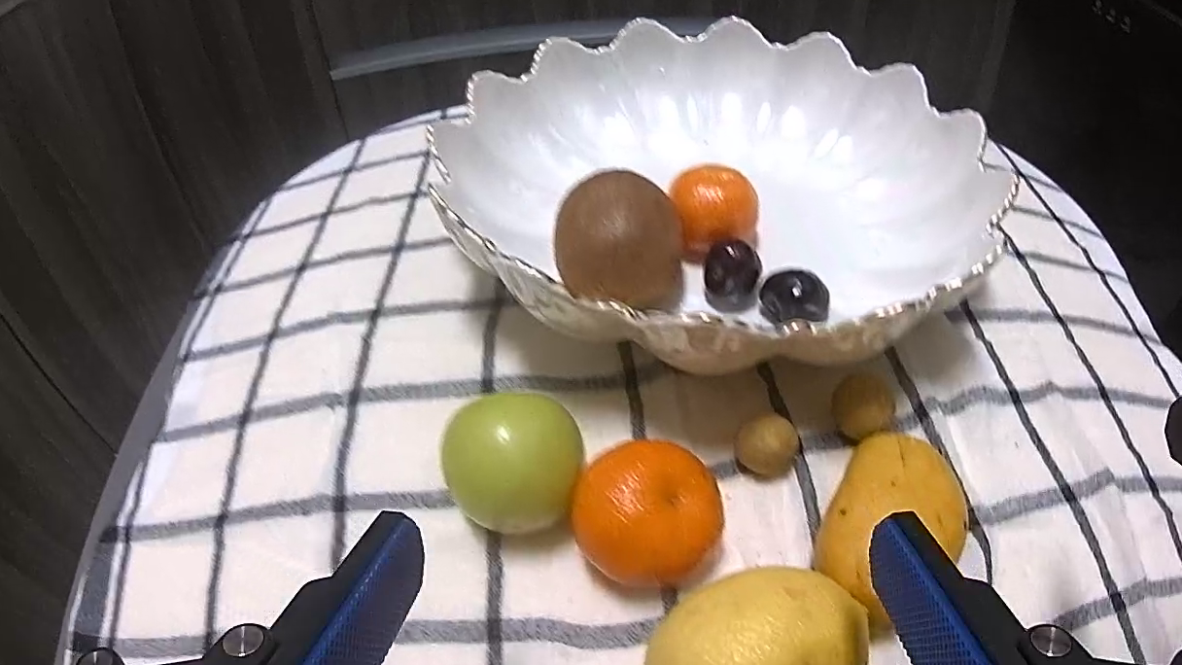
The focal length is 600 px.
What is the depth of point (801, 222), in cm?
31.8
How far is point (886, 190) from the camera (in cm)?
31.6
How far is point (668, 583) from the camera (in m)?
0.175
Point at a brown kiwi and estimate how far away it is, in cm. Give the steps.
Location: (617, 226)
Opposite edges: (554, 239), (680, 239)
Span in the image = 680 - 554 = 126 px
Physical span ≈ 5.2 cm
Depth = focal length × physical span / span in the image = 600 × 5.2 / 126 = 24.8 cm
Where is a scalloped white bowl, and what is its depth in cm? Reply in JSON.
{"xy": [877, 191], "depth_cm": 31.9}
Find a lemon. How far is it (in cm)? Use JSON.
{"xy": [758, 660], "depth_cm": 12.4}
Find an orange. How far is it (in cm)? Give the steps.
Location: (644, 502)
Opposite edges: (571, 513), (722, 513)
Span in the image = 722 - 571 = 151 px
Physical span ≈ 4.6 cm
Depth = focal length × physical span / span in the image = 600 × 4.6 / 151 = 18.3 cm
